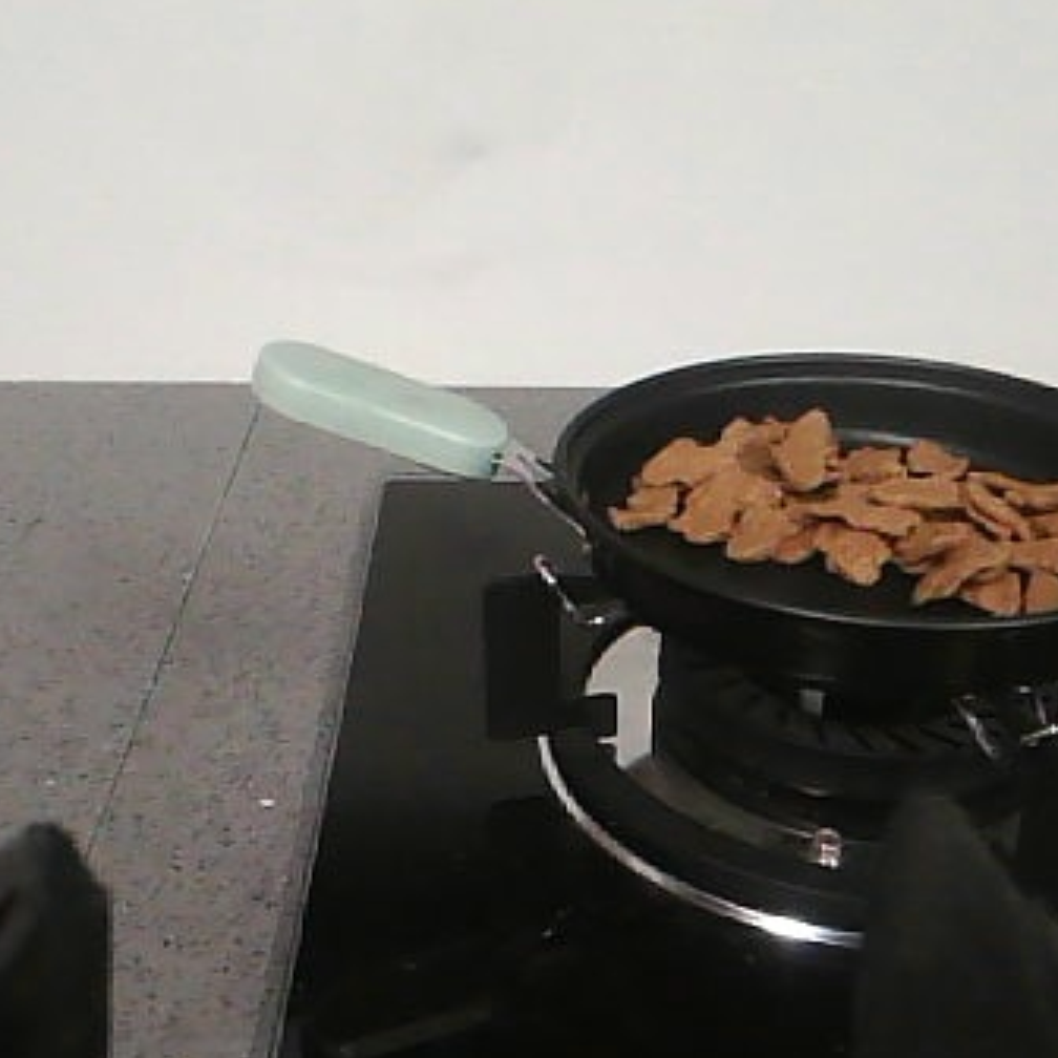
Please estimate the real-world length of the pale green handle, taking its longest visible dimension. Measure in cm. Format: JSON
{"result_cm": 6.4}

Camera-to-pale green handle range? Measure in cm. Format: JSON
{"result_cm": 37.3}

Tell me the distance between the camera and the meat. Measure in cm. Format: JSON
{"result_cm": 40.5}

